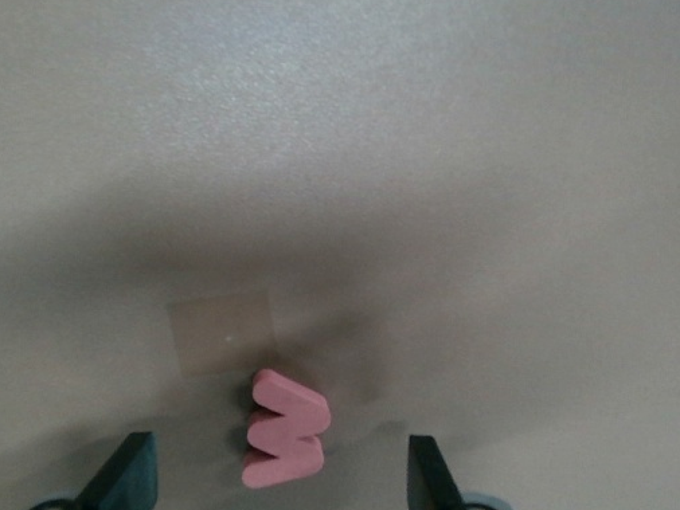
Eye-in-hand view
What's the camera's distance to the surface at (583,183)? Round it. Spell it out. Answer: Sixteen centimetres
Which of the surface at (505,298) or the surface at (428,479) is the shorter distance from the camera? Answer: The surface at (428,479)
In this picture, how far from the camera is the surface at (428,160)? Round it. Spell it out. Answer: Fifteen centimetres
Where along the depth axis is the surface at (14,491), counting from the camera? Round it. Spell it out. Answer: Fifteen centimetres
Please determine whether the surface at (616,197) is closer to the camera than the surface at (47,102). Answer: No
